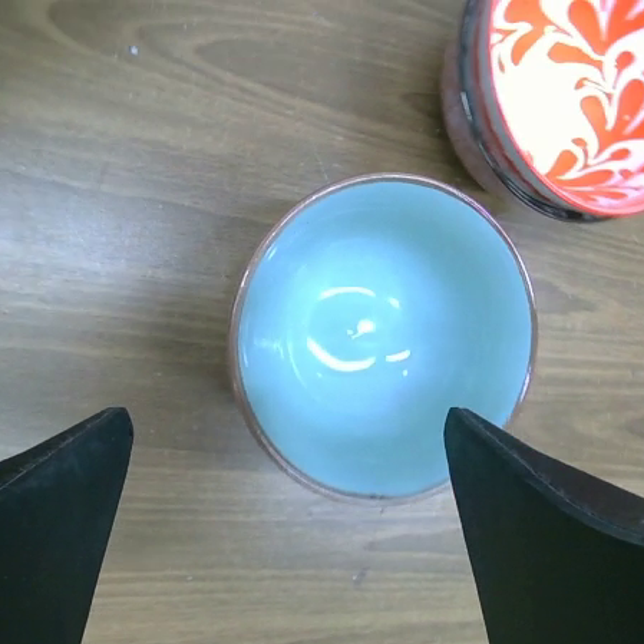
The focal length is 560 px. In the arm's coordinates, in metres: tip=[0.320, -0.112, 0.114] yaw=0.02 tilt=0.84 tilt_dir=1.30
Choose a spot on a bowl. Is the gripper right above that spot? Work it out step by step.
Bowl: at (385, 314)
Going straight down, the gripper lands at: (254, 397)
Error right in the image ≈ 0.064 m
Error up in the image ≈ 0.027 m
Image right, in the arm's axes = (cos(yaw), sin(yaw)) = (cos(0.02), sin(0.02)) = (1.000, 0.020)
Image up, in the arm's axes = (-sin(yaw), cos(yaw)) = (-0.020, 1.000)
Move = error right * image right + error up * image up = 0.064 * (1.000, 0.020) + 0.027 * (-0.020, 1.000) = (0.063, 0.028) m
Goal = tip + move = (0.320, -0.112) + (0.063, 0.028) = (0.383, -0.084) m
Length of the move = sqrt(0.063^2 + 0.028^2) = 0.069 m
Lined up (within 0.02 m)? 0.069 >= 0.02, so no
